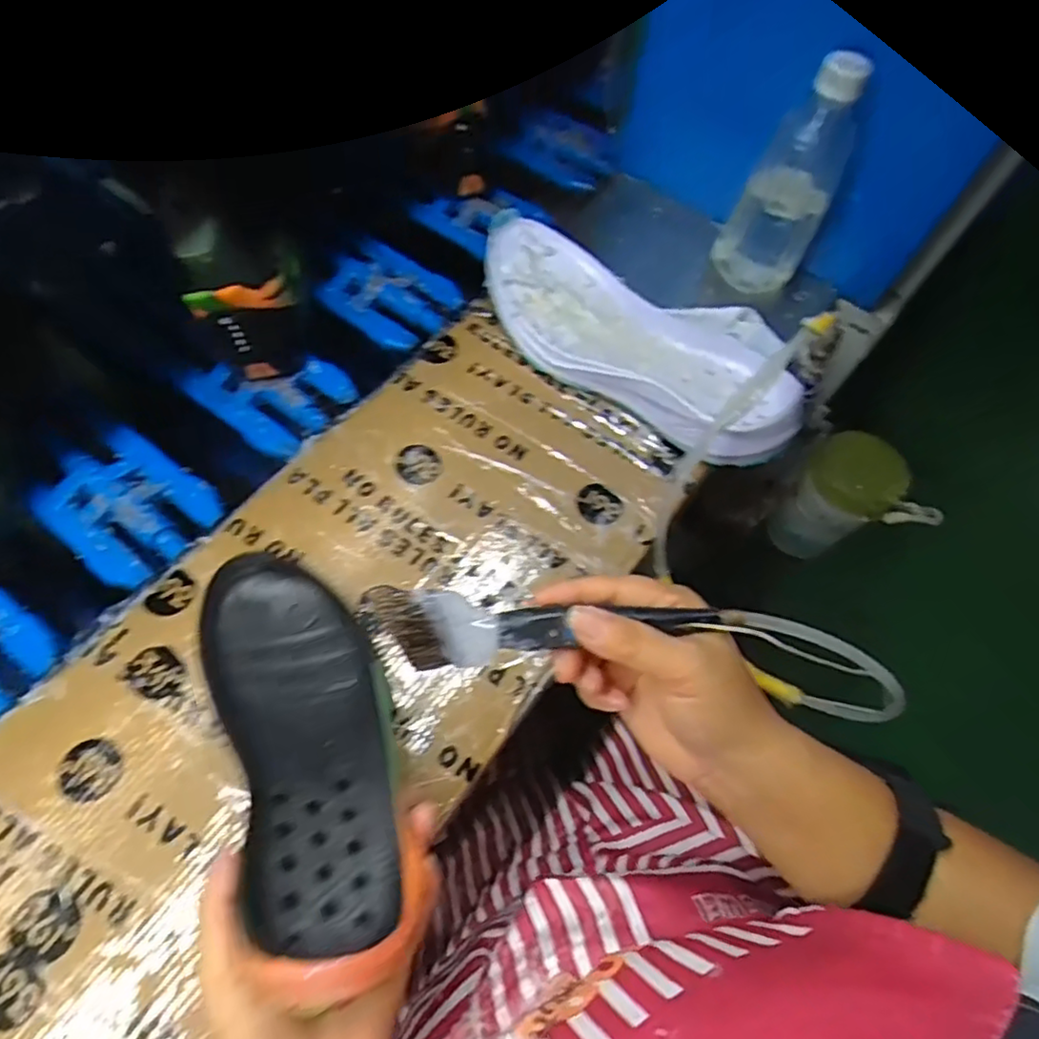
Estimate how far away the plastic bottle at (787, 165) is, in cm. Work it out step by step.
Edges: (863, 54), (734, 294)
Real span ≈ 21.1 cm
Span in the image = √((863 − 734)² + (294 − 54)²) = 272 px
Focal length ≈ 660 px
Depth = focal length × real span / span in the image = 660 × 21.1 / 272 = 51.2 cm
